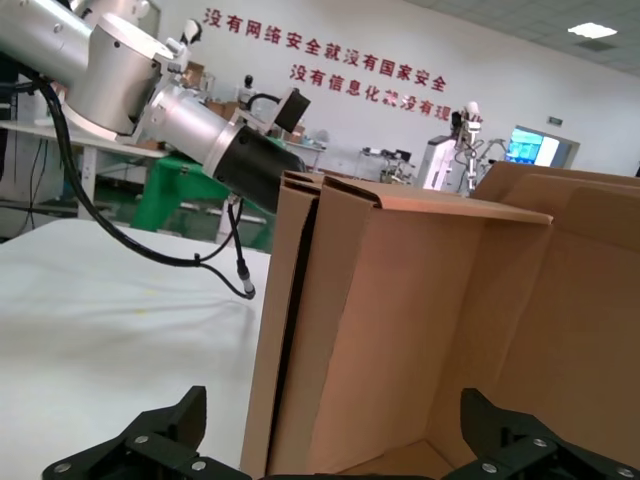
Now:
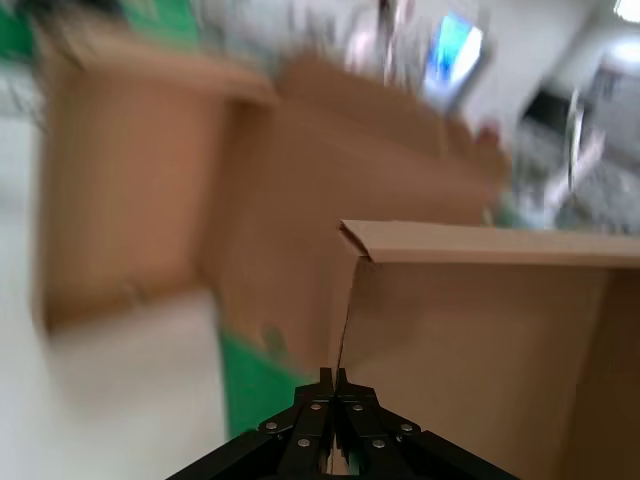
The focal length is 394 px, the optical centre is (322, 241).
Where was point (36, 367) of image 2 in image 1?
out of view
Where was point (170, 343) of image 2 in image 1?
out of view
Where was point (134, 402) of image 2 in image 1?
out of view
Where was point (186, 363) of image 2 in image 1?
out of view
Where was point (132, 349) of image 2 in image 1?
out of view
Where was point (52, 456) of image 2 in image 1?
out of view
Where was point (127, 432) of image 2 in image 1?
out of view
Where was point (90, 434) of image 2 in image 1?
out of view
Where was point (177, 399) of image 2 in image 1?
out of view
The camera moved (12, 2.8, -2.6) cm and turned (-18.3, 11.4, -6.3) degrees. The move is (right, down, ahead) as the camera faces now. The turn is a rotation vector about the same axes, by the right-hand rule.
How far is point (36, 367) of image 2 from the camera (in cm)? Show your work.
Match in image 1: out of view, so can't triangulate
Depth by eye ~ 30.5 cm
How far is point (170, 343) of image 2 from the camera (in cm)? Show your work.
Match in image 1: out of view, so can't triangulate
Depth by eye ~ 37.2 cm
